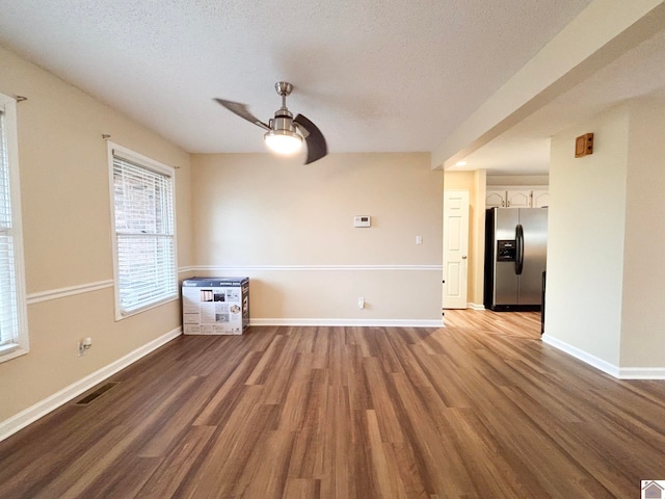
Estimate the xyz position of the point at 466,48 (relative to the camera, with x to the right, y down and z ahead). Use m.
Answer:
(0.84, -1.26, 1.68)

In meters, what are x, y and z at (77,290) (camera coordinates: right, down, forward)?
(-2.06, 0.33, 2.16)

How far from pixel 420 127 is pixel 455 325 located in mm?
2806

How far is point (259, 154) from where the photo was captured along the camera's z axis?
12.6ft

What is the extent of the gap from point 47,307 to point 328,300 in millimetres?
2854

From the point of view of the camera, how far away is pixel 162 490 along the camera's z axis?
1.32 metres

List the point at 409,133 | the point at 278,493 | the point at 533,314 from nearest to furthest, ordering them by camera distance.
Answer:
the point at 278,493 → the point at 409,133 → the point at 533,314

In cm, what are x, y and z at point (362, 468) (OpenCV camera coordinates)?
(16, 118, 144)

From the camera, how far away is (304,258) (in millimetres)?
3910

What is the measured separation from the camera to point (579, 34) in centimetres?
143

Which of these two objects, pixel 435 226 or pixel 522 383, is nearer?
pixel 522 383

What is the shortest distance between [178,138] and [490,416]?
13.8ft

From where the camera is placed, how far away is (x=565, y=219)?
2.96m

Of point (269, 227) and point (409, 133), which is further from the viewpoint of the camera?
point (269, 227)

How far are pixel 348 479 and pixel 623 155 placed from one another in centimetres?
334

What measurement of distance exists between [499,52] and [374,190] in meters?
2.23

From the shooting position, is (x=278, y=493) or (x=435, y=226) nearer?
(x=278, y=493)

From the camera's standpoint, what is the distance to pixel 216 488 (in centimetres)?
133

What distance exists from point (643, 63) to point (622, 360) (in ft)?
7.80

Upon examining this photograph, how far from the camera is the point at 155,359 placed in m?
2.81

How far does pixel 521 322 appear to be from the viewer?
4.12 metres

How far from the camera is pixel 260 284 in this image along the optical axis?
3932 millimetres

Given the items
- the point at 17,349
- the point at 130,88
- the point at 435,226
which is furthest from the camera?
the point at 435,226
